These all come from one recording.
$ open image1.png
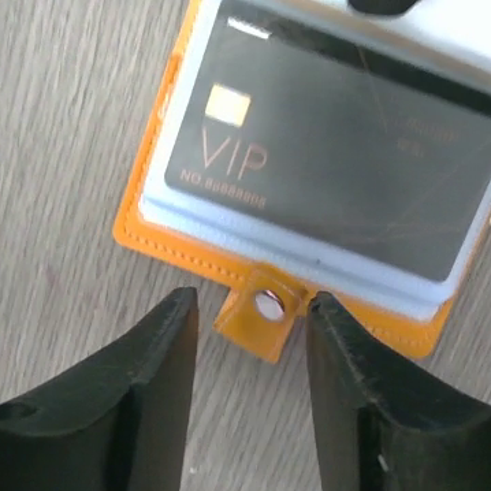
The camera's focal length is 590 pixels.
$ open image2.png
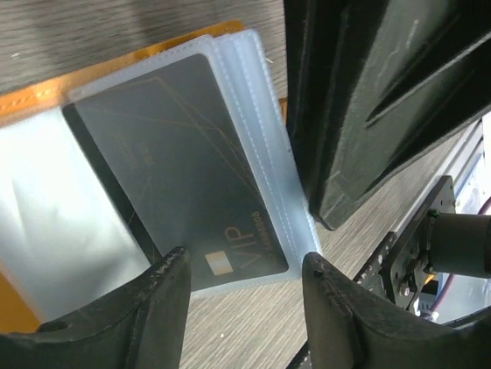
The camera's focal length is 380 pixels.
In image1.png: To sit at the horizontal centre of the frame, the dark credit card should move left.
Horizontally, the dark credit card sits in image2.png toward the left.
